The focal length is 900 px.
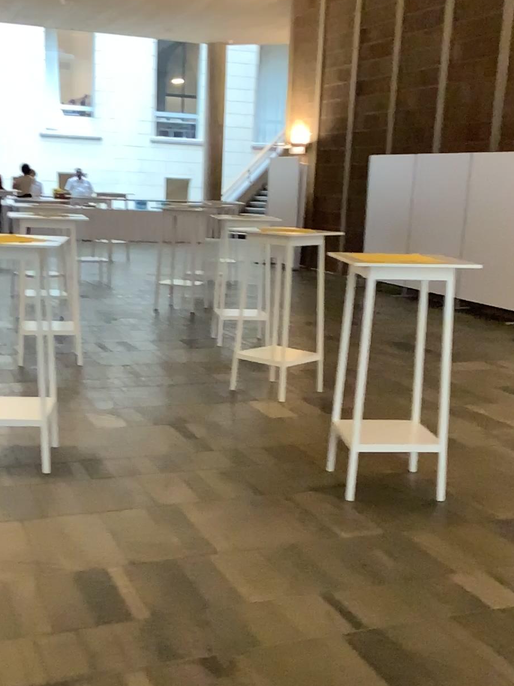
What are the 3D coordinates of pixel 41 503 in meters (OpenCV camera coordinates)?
(-1.01, 0.75, 4.16)

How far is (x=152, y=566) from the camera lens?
11.6 ft

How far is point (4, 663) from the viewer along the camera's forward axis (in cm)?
278

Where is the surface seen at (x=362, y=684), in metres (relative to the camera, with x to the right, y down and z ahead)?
(0.33, 1.07, 2.76)

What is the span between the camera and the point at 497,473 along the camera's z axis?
16.1 ft

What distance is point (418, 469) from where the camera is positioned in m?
4.87

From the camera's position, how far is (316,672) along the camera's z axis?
9.25 feet

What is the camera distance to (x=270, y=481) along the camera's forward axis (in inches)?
181

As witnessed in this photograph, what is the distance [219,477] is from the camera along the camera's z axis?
4.62 m

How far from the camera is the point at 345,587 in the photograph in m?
3.44

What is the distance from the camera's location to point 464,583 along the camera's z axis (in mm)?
3547
